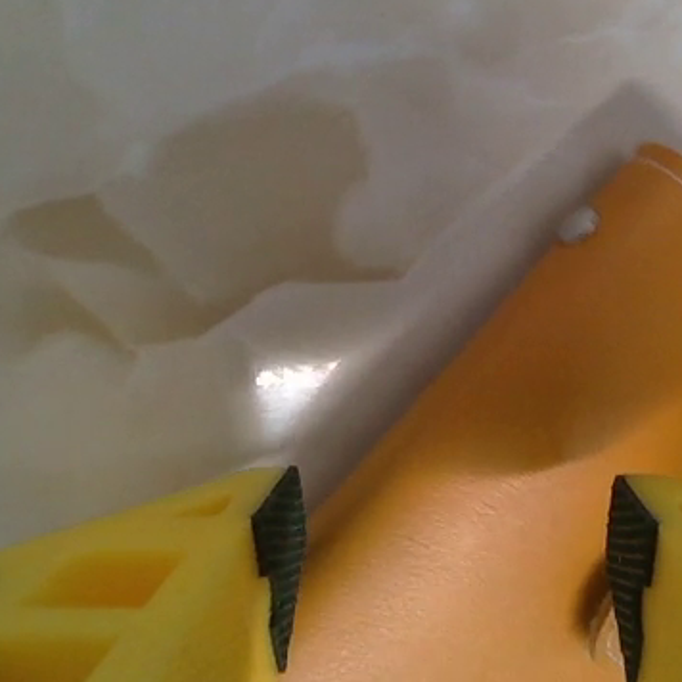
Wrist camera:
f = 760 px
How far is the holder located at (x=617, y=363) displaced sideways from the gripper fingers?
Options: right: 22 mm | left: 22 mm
right: 22 mm
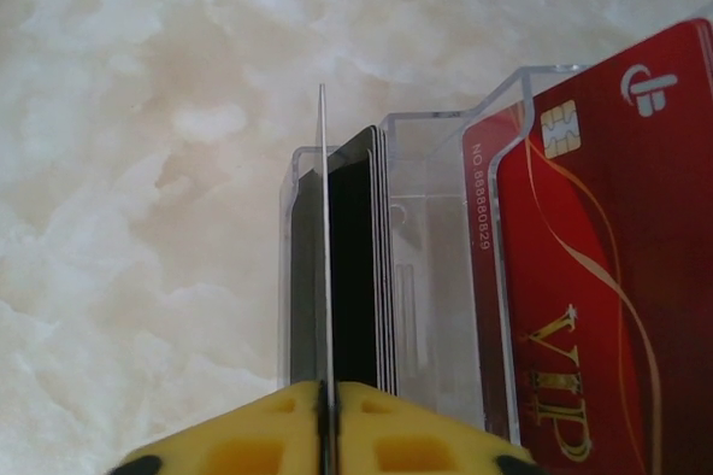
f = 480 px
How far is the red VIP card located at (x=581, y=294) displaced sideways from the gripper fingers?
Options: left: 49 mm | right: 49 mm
right: 49 mm
